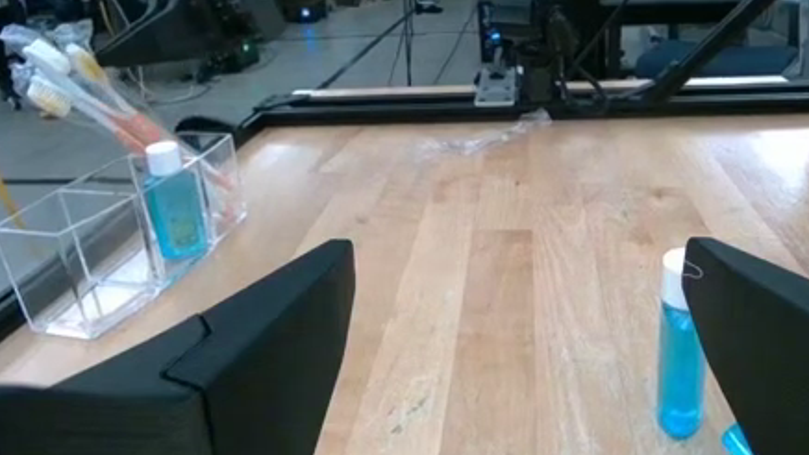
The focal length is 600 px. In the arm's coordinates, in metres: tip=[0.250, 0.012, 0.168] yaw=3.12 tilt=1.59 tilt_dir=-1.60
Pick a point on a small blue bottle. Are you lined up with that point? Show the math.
Small blue bottle: pixel (173, 200)
Spot straight below the gripper: below the picture
Offset right in the picture ≈ -0.229 m
Offset up in the picture ≈ 0.305 m
Picture right, in the arm's axes = (cos(yaw), sin(yaw)) = (cos(3.12), sin(3.12)) = (-1.000, 0.022)
Picture up, in the arm's axes = (-sin(yaw), cos(yaw)) = (-0.022, -1.000)
Move = offset right × picture right + offset up × picture up = -0.229 × (-1.000, 0.022) + 0.305 × (-0.022, -1.000) = (0.222, -0.310) m
Goal = tip + move = (0.250, 0.012) + (0.222, -0.310) = (0.472, -0.298) m
Distance to move = √(0.222² + (-0.310)²) = 0.381 m
Lined up (within 0.02 m)? 0.381 ≥ 0.02, so no
